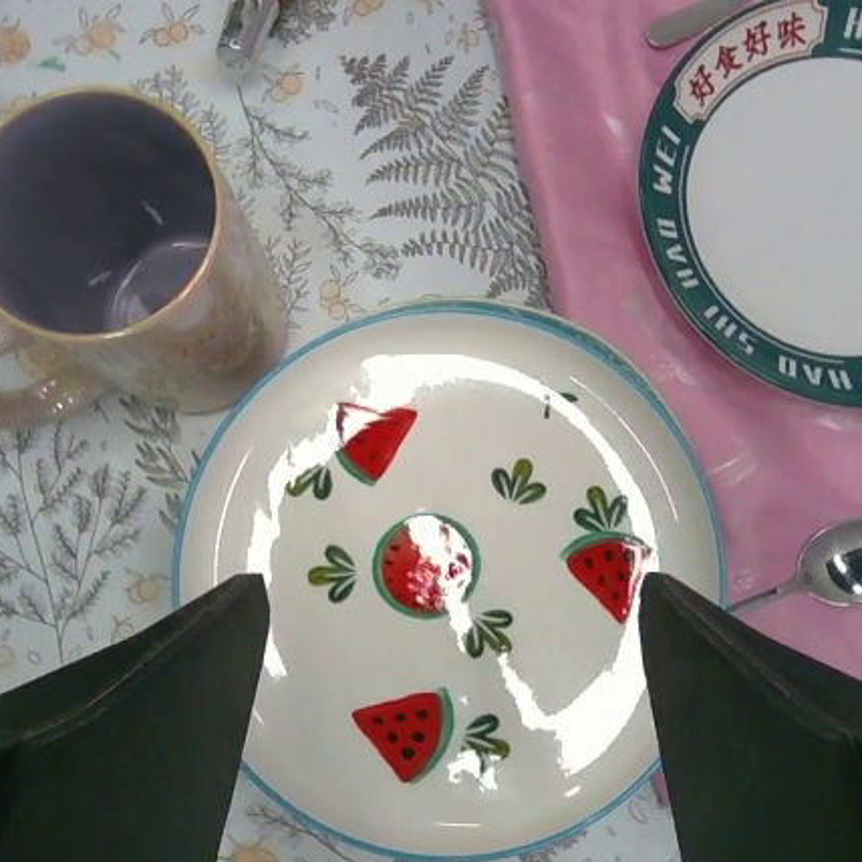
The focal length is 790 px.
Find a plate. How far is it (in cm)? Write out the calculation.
Pixel: (454, 484)
Edges: (351, 325), (562, 835)
Apparent size = sqrt((562 - 351)^2 + (835 - 325)^2) = 552 px
Actual size: about 21.0 cm
Depth = focal length * actual size / apparent size = 790 * 21.0 / 552 = 30.1 cm
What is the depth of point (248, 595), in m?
0.14
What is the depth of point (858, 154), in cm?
37.1
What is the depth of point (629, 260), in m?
0.36
